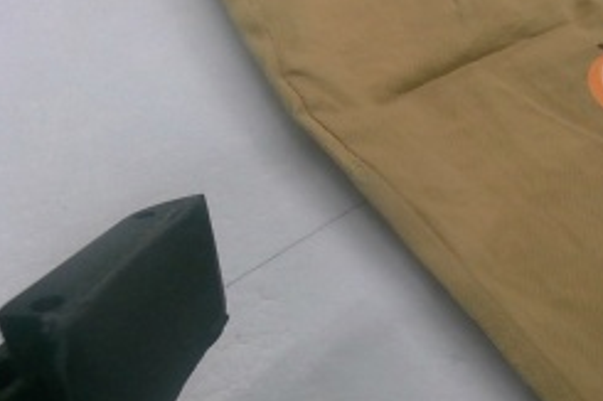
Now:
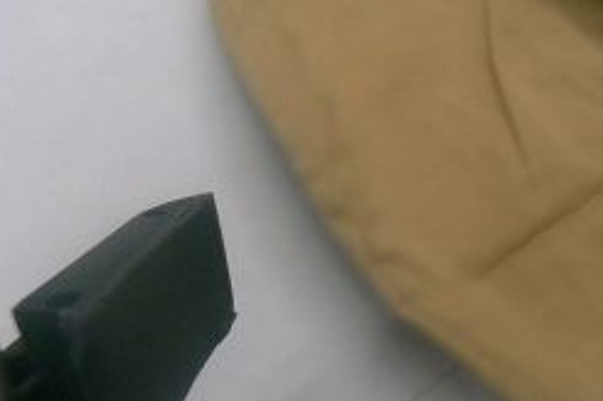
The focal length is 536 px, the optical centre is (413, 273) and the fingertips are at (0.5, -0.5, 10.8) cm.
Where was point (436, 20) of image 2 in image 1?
out of view
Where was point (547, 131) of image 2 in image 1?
out of view
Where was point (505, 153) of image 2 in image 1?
out of view
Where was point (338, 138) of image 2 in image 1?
out of view
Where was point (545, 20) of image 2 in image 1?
out of view
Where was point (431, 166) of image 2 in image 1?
[363, 3]
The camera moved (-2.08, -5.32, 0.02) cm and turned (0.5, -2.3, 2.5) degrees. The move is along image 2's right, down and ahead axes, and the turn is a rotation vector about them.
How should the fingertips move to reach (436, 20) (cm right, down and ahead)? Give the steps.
Match in image 1: out of view, so can't triangulate
Depth ≈ 21.2 cm
Right of the camera = (x - centre x) × depth / focal length = (436 - 413) × 21.2 / 536 = 0.9 cm
Down from the camera = (y - centre y) × depth / focal length = (20 - 273) × 21.2 / 536 = -10.0 cm
Offset = (right, down, depth) - fingertips = (0.9, -10.0, 21.2) - (0.5, -0.5, 10.8) = (0.4, -9.5, 10.4) cm
Between the fingers? no
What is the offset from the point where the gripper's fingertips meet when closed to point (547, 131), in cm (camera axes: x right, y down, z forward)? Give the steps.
Match in image 1: out of view, so can't triangulate
Depth ≈ 18.8 cm
Right of the camera = (x - centre x) × depth / focal length = (547 - 413) × 18.8 / 536 = 4.7 cm
Down from the camera = (y - centre y) × depth / focal length = (131 - 273) × 18.8 / 536 = -5.0 cm
Offset = (right, down, depth) - fingertips = (4.7, -5.0, 18.8) - (0.5, -0.5, 10.8) = (4.2, -4.5, 8.0) cm
Between the fingers? no
